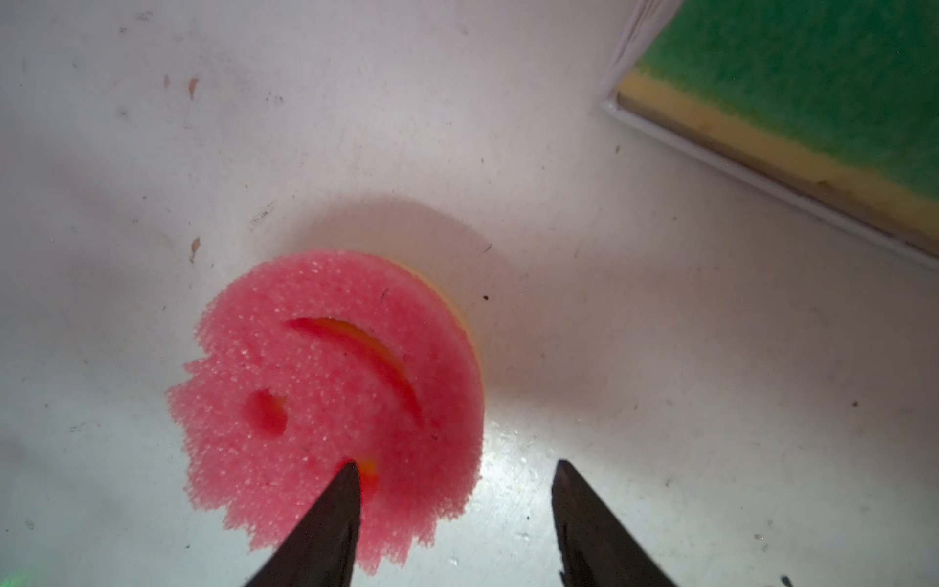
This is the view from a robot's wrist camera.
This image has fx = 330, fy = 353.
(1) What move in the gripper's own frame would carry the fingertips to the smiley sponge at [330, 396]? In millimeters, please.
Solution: 39 mm to the left, 16 mm up and 15 mm forward.
